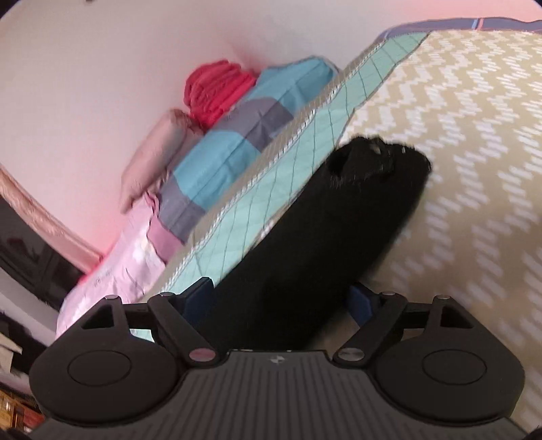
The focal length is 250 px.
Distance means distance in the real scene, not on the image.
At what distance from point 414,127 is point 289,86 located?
66.8 centimetres

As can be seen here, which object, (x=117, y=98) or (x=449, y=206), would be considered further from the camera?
(x=117, y=98)

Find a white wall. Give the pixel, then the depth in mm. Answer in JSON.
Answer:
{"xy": [101, 68], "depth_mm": 877}

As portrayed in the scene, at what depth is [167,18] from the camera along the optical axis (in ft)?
2.92

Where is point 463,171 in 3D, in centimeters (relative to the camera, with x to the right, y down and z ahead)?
(11.9, -3.1, 12.8)

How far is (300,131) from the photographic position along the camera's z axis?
31.2 cm

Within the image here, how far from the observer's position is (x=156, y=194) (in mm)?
968

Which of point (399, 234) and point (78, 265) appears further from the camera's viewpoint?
point (78, 265)

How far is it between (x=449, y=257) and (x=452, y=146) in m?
0.09

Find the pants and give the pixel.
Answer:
[322,244]

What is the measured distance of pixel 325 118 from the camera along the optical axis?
0.28 m

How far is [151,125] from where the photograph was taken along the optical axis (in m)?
1.11

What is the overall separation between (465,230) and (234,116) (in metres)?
0.91

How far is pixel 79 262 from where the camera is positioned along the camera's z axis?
3.990ft

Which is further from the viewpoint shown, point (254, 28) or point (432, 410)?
point (254, 28)

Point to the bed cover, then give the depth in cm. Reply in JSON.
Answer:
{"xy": [474, 135], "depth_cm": 13.3}

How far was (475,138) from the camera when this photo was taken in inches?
5.15

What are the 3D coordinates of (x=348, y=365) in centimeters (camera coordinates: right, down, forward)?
(1.7, 3.5, 5.3)

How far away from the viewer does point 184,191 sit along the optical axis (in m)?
0.75

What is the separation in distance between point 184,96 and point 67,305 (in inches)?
49.02
